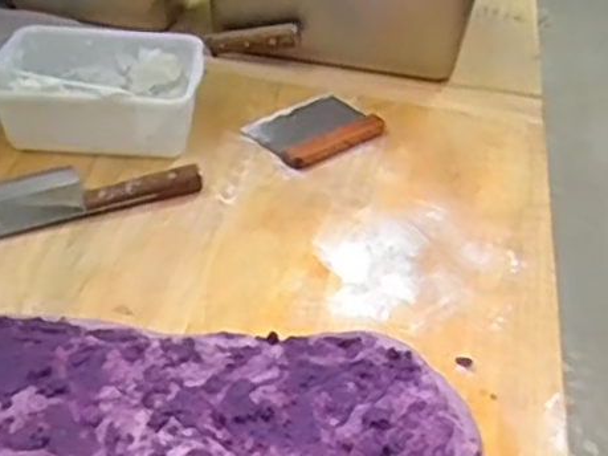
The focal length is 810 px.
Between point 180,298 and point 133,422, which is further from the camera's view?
point 180,298

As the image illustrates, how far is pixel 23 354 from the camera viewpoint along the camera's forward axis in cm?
68.7

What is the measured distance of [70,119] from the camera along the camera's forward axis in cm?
89.2

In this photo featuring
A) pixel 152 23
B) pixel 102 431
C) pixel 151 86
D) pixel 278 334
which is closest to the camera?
pixel 102 431

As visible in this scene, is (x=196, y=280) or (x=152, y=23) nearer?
(x=196, y=280)

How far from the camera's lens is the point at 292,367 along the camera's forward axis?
0.69 meters

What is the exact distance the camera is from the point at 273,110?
103.9 cm

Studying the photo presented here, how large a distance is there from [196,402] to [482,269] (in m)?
0.33

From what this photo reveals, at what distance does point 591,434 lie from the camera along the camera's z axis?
5.561 feet

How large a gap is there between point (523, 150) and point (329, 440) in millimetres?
508

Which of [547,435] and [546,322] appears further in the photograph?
[546,322]

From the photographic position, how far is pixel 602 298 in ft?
6.15

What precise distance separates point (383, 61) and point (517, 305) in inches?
17.93

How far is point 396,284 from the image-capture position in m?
0.80

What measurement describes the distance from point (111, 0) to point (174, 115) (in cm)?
34.7

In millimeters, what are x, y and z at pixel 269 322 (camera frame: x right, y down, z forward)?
(-32, 87, 743)

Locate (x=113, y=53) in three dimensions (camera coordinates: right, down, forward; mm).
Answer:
(-234, -214, 993)

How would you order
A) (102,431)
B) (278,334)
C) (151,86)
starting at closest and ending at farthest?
(102,431) < (278,334) < (151,86)

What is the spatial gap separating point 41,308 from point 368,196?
1.218ft

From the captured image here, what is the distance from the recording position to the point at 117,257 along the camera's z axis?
79.9 cm

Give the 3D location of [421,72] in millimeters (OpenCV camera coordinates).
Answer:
(161, -212, 1108)

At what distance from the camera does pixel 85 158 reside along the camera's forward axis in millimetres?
922

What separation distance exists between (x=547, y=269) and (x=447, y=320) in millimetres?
145
